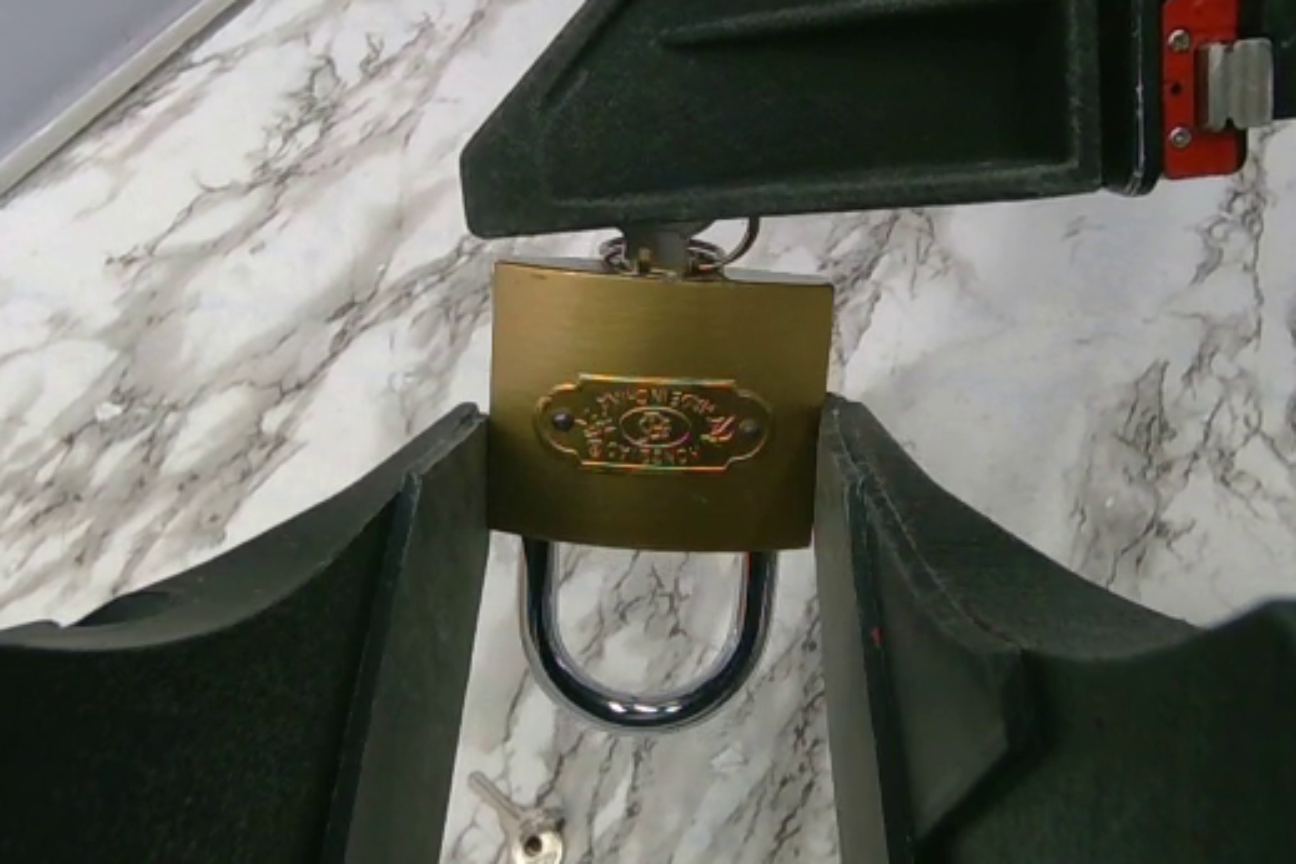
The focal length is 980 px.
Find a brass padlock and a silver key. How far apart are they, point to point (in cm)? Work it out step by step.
Brass padlock: at (655, 378), depth ≈ 13.4 cm
Silver key: at (533, 840), depth ≈ 28.9 cm
Offset in the image plane ≈ 15.5 cm
Depth offset = 28.9 - 13.4 = 15.5 cm
Straight-line distance = √(offset in the image plane² + depth offset²) = √(15.5² + 15.5²) = 21.9 cm
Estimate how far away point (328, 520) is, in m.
0.097
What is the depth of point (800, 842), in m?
0.282
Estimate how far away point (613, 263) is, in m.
0.141
